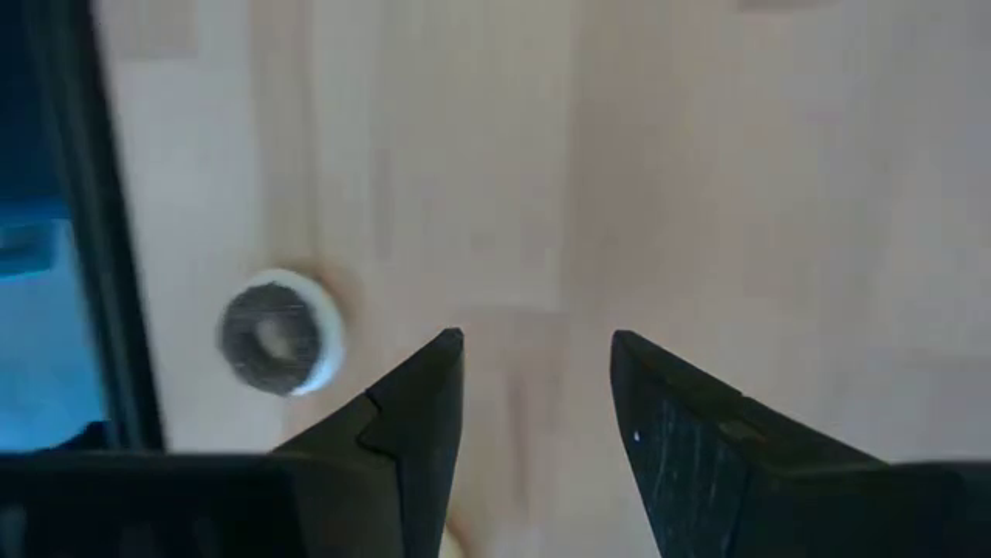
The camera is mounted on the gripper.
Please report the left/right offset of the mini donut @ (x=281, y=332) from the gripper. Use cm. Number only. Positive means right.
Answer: -9.3
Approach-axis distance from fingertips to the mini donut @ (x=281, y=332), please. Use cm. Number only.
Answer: 7.5
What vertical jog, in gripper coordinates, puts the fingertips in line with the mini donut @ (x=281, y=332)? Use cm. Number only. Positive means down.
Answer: 3.0
